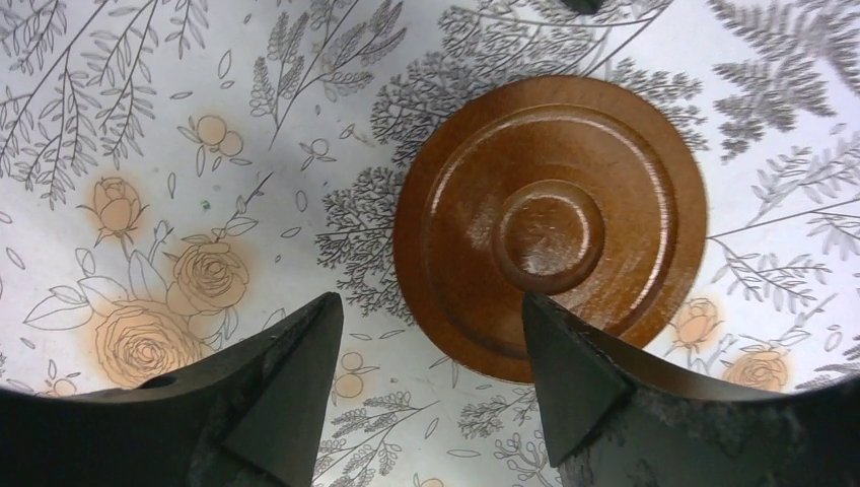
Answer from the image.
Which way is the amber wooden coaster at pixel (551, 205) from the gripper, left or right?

Right

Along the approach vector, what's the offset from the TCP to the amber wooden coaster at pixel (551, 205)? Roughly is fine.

Around 28 mm

